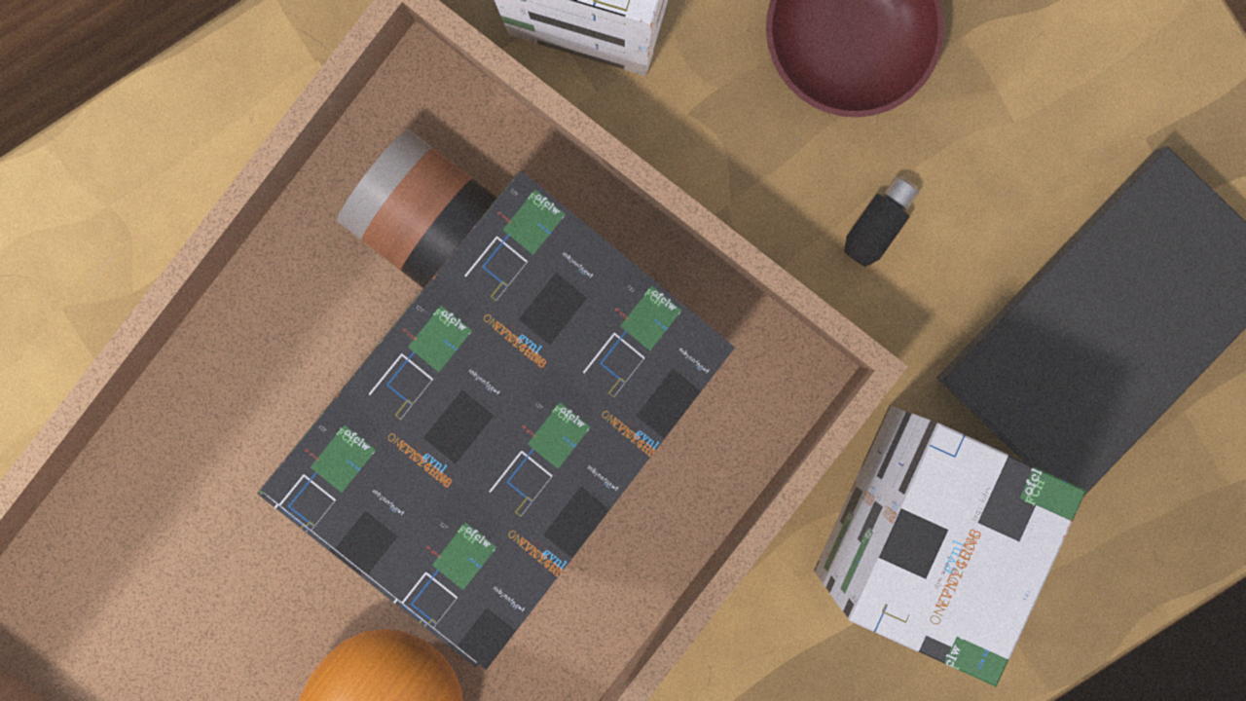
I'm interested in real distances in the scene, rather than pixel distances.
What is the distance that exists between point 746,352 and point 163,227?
0.296 metres

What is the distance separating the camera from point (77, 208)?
3.809ft

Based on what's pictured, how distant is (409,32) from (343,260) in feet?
0.384

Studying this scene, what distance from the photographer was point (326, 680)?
3.594 ft

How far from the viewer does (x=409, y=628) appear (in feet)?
3.813

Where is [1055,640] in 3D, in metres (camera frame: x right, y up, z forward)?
(0.215, -0.144, 1.165)

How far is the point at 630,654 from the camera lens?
116.2 centimetres

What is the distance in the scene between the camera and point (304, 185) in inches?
45.58

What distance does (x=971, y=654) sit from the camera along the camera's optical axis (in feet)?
3.213

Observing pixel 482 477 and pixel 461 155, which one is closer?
pixel 482 477

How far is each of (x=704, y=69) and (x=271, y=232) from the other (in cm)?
22.9

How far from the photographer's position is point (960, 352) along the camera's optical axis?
1160 millimetres

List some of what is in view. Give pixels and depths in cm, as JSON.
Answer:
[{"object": "book", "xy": [497, 422], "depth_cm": 105.2}]

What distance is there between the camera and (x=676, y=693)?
1.166 m

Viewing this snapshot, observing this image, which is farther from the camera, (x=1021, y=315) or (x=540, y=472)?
(x=1021, y=315)

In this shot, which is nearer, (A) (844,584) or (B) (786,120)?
(A) (844,584)

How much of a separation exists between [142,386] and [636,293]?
0.263 m

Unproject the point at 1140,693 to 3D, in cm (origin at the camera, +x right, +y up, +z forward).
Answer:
(39.8, -26.4, 180.4)
